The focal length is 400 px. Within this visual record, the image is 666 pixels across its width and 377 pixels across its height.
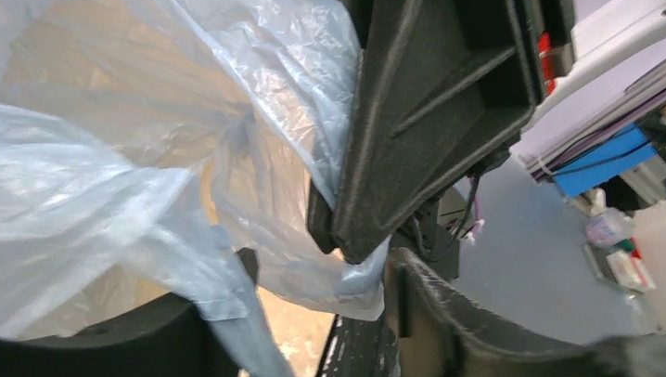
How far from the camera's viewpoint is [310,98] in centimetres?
10.6

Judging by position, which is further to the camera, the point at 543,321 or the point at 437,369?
the point at 543,321

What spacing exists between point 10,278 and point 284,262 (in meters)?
0.07

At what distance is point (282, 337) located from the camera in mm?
301

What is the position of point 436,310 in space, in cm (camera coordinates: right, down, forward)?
(2.3, 2.7, 8.7)

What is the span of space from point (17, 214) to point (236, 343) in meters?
0.06

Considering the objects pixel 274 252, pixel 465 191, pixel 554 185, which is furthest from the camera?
pixel 554 185

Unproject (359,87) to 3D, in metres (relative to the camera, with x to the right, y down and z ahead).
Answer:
(0.007, -0.026, 0.105)

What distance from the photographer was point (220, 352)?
9.8 centimetres

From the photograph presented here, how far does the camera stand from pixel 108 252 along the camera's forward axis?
0.318 feet

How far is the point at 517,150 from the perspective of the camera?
0.76 m

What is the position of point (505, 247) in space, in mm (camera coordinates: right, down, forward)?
(241, 82, 543)

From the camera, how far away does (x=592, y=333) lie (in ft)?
1.79

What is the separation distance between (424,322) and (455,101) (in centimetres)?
7.1

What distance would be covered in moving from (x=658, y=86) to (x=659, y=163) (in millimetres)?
693

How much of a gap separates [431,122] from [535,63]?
0.04 meters

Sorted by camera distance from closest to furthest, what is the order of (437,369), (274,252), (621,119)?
(437,369), (274,252), (621,119)

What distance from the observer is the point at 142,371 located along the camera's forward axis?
0.06m

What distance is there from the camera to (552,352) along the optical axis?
41 mm

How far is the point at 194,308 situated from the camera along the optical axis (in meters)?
0.09

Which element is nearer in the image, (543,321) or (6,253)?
(6,253)

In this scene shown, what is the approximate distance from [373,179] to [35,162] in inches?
3.21

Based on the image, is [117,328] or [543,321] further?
[543,321]
